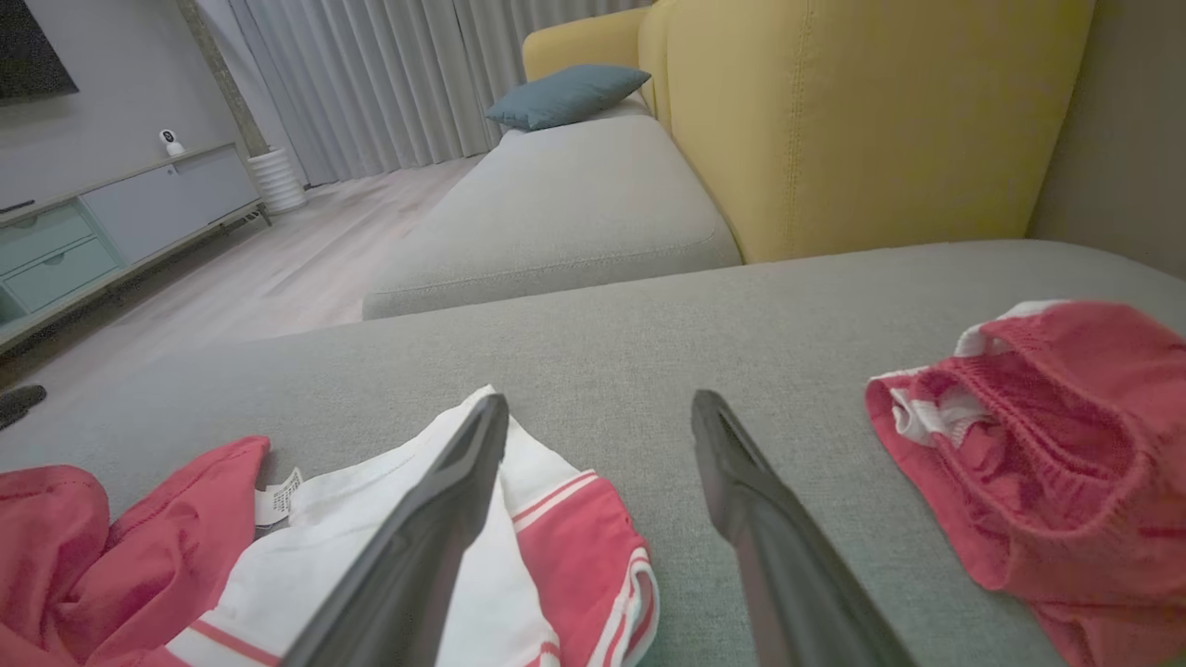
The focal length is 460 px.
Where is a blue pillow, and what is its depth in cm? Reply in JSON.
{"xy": [561, 98], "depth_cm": 149.9}
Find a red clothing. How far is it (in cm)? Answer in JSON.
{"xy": [105, 586], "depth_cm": 20.3}
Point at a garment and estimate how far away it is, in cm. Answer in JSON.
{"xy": [1031, 429], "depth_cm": 17.7}
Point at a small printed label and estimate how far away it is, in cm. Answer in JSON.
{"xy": [273, 498], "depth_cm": 26.4}
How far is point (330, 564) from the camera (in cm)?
19.6
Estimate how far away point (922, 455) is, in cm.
21.1
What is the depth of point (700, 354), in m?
0.31
